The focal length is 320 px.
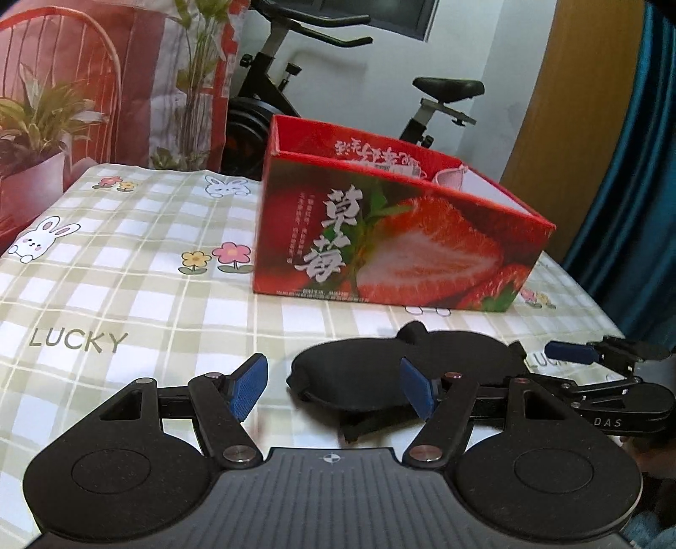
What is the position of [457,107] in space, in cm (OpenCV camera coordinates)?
(53.4, -76.5, 112.1)

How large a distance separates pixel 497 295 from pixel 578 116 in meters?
0.696

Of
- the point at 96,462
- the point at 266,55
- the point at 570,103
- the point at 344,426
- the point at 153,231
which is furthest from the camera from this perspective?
the point at 266,55

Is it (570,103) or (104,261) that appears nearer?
(104,261)

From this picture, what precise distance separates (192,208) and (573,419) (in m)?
0.427

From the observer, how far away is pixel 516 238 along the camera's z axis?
0.283m

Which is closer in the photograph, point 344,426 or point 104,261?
point 344,426

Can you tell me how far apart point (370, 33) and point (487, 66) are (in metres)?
0.510

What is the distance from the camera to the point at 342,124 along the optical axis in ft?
4.013

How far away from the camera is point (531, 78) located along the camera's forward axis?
0.669 meters

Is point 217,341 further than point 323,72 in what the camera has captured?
No

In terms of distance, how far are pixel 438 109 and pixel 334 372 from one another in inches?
40.30

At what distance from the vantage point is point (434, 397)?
0.320ft

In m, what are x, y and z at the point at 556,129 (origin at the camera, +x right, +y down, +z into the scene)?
(0.591, -0.414, 0.600)

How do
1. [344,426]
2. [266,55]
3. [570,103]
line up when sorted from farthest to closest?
[266,55] → [570,103] → [344,426]

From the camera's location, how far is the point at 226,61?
737 millimetres

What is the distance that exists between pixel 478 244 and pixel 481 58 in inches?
49.16

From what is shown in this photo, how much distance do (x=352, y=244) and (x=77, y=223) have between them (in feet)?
1.101

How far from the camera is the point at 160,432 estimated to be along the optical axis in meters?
0.061

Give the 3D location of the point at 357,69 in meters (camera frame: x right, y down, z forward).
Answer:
(0.100, -0.901, 1.085)

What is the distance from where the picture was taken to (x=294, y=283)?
0.911ft

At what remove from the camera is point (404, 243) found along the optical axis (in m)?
0.267

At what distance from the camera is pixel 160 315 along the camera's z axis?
9.00 inches
